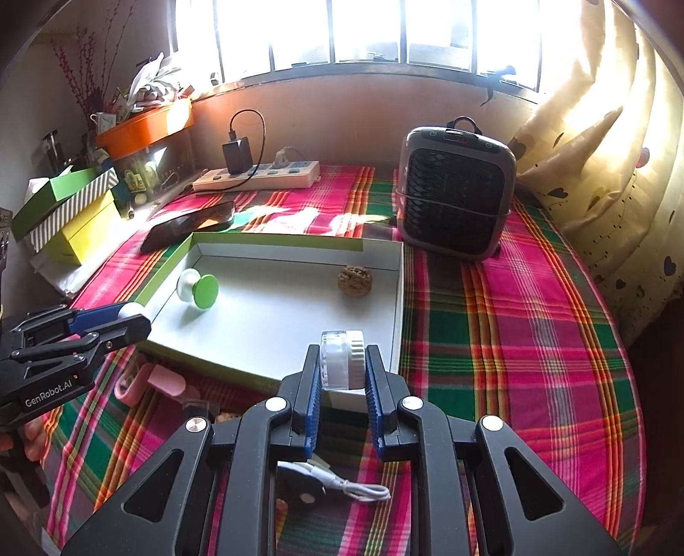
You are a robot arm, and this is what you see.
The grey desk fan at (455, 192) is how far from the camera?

21.8cm

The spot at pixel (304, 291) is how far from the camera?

24.3cm

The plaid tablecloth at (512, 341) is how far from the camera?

19.2cm

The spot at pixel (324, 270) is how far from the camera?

26.1cm

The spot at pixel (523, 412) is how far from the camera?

14.6cm

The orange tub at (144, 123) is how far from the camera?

35.0cm

